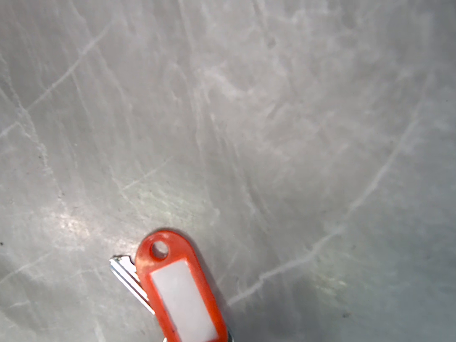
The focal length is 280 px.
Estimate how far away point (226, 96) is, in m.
0.090
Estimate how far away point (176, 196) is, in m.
0.098
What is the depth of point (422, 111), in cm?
8.4
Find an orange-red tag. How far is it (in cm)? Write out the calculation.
Location: (167, 263)
Edges: (153, 309), (208, 285)
Apparent span = sqrt((208 - 153)**2 + (309 - 285)**2) = 60 px
Real span ~ 2.2 cm
Depth = focal length * real span / apparent span = 280 * 2.2 / 60 = 10.3 cm
